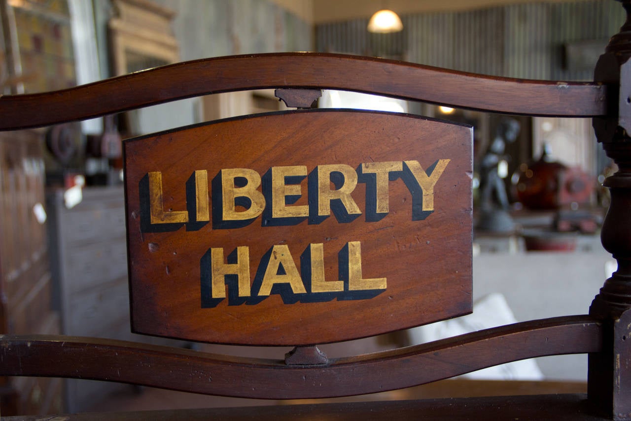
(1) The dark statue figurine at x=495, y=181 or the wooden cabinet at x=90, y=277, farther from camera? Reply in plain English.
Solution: Of the dark statue figurine at x=495, y=181 and the wooden cabinet at x=90, y=277, the camera is farther from the dark statue figurine.
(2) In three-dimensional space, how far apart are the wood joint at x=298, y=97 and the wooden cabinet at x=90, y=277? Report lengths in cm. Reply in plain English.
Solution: The segment joining the wood joint at x=298, y=97 and the wooden cabinet at x=90, y=277 has a length of 221.9 cm.
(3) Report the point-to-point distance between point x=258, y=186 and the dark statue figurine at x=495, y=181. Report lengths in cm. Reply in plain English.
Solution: Taking depth into account, point x=258, y=186 and the dark statue figurine at x=495, y=181 are 280.0 cm apart.
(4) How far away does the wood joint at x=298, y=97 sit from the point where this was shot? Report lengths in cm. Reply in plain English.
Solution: From where the picture was taken, the wood joint at x=298, y=97 is about 84.4 cm away.
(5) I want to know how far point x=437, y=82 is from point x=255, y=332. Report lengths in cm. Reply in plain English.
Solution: Point x=255, y=332 lies at a distance from point x=437, y=82 of about 34.8 cm.
